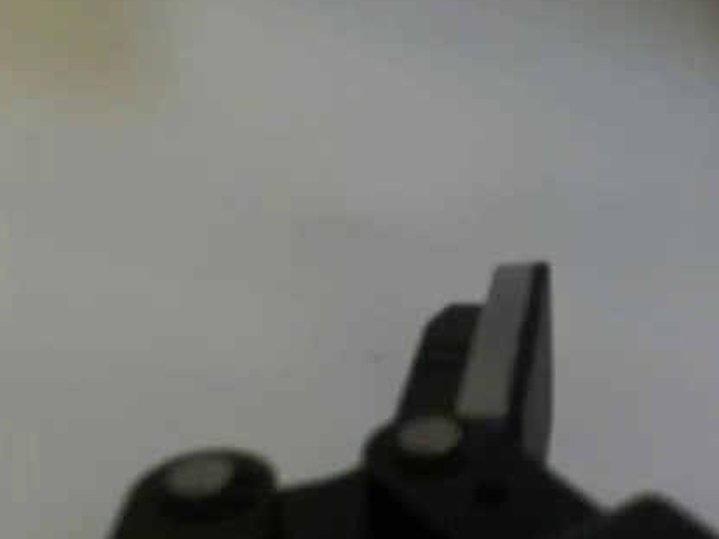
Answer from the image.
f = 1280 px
Q: From where the camera stands, is the surface at (390,489) or the surface at (655,305) closer? Use a full sentence.
A: In the comparison between the surface at (390,489) and the surface at (655,305), the closer to the camera is the surface at (390,489).
Q: So how far away from us is the surface at (564,195) in this picture? Use a full sentence.
A: Along the camera's viewing axis, the surface at (564,195) is 19.4 centimeters out.
Q: Find the real distance, not the image one, between the surface at (129,405) and the surface at (564,195). Use a full sentence.
A: A straight line from the surface at (129,405) to the surface at (564,195) would be 8.0 centimeters long.
Q: Less than 40 centimeters between the lens and the surface at (246,310)? Yes or no?
A: yes
Q: Let me know whether the surface at (307,381) is farther from the camera than 9 centimeters. Yes or no?
A: yes
Q: Distance of the surface at (390,489) relative to the surface at (655,305)? Use a full sentence.
A: The surface at (655,305) and the surface at (390,489) sit about 9.9 centimeters from each other.
Q: Looking at this photo, what's the depth of the surface at (282,211)? Use a full sentence.
A: The surface at (282,211) has a depth from the camera of 20.2 centimeters.
Q: Give me the depth of the surface at (129,405). Use a full sentence.
A: The depth at the surface at (129,405) is 22.3 centimeters.
